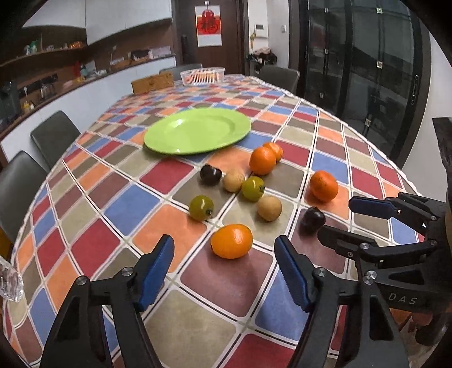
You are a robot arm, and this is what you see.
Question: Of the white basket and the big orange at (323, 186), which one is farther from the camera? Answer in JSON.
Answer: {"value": "white basket"}

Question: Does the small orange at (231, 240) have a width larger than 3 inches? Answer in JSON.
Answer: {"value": false}

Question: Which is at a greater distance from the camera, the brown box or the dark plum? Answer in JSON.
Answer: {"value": "brown box"}

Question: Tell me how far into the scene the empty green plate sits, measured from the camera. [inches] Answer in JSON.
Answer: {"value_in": 13.6}

